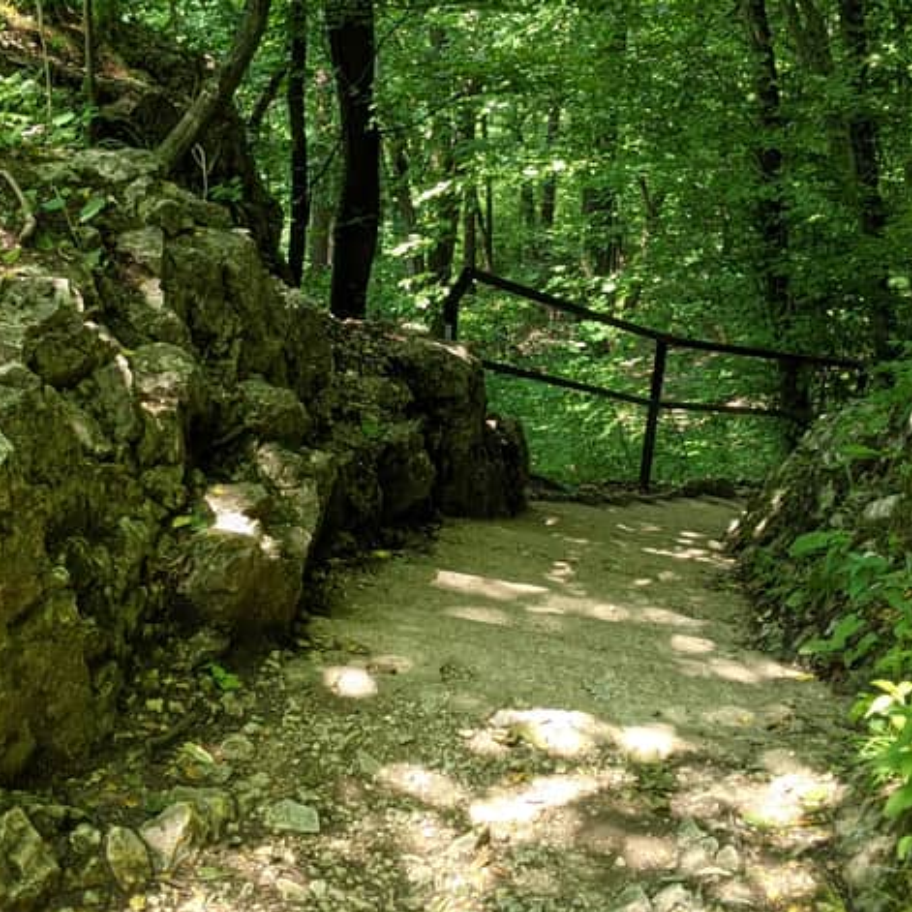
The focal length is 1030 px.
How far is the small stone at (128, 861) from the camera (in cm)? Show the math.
Edge pixels: (128, 827), (128, 889)
True span ≈ 13.9 cm
Span in the image = 889 - 827 = 62 px
Distance = focal length × true span / span in the image = 1030 × 13.9 / 62 = 230.9 cm
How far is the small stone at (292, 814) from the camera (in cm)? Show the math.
Edge pixels: (264, 814), (320, 819)
True span ≈ 14.1 cm
Span in the image = √((320 - 264)² + (819 - 814)²) = 56 px
Distance = focal length × true span / span in the image = 1030 × 14.1 / 56 = 259.3 cm
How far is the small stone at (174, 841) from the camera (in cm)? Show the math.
Edge pixels: (149, 853), (200, 815)
True span ≈ 14.9 cm
Span in the image = √((200 - 149)² + (853 - 815)²) = 64 px
Distance = focal length × true span / span in the image = 1030 × 14.9 / 64 = 239.8 cm
